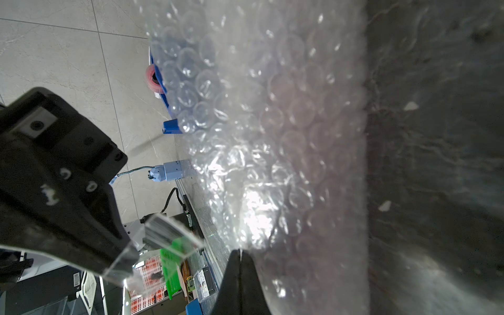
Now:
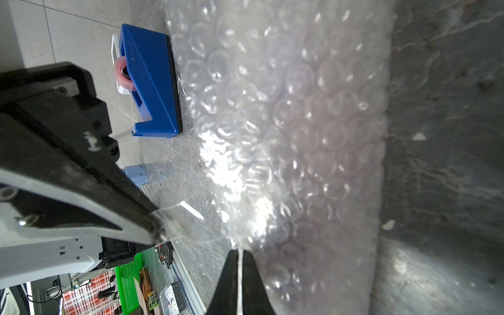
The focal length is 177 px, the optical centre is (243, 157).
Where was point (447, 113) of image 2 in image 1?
[439, 75]
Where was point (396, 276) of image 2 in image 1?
[395, 262]
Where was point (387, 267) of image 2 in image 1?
[385, 252]
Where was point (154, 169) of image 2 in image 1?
[186, 165]
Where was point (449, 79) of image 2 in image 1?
[439, 35]
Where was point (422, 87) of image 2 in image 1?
[411, 50]
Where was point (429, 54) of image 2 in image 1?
[417, 11]
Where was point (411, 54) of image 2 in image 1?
[397, 15]
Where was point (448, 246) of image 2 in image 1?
[448, 228]
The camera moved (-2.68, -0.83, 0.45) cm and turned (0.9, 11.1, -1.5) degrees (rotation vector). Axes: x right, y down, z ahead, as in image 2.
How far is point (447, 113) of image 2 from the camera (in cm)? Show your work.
Match in image 1: (439, 75)
Lens distortion: small, but non-square pixels can throw off triangulation
Estimated depth ≈ 7.5 cm
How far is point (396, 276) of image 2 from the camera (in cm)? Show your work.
Match in image 1: (395, 262)
Lens distortion: small, but non-square pixels can throw off triangulation
Estimated depth ≈ 9.6 cm
